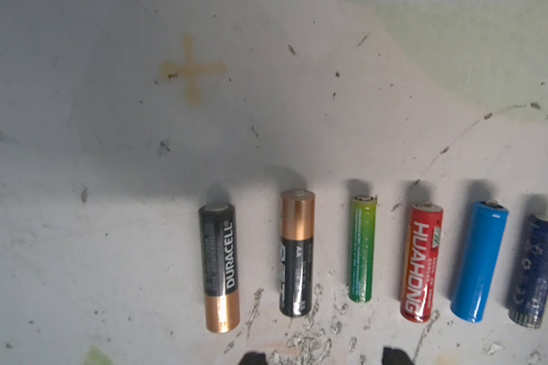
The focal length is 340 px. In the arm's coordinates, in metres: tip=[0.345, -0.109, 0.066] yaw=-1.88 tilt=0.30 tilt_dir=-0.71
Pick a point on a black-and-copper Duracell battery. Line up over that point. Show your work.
Black-and-copper Duracell battery: pixel (295, 199)
Going straight down, the gripper lands at: (312, 270)
Offset right in the image ≈ -0.007 m
Offset up in the image ≈ 0.028 m
Image right, in the arm's axes = (cos(yaw), sin(yaw)) = (cos(-1.88), sin(-1.88)) = (-0.304, -0.953)
Image up, in the arm's axes = (-sin(yaw), cos(yaw)) = (0.953, -0.304)
Move = offset right · image right + offset up · image up = -0.007 · (-0.304, -0.953) + 0.028 · (0.953, -0.304) = (0.029, -0.002) m
Target = tip + move = (0.345, -0.109) + (0.029, -0.002) = (0.374, -0.111) m
Distance to move = √(0.029² + (-0.002)²) = 0.029 m
Already lined up (within 0.02 m)? 0.029 ≥ 0.02, so no
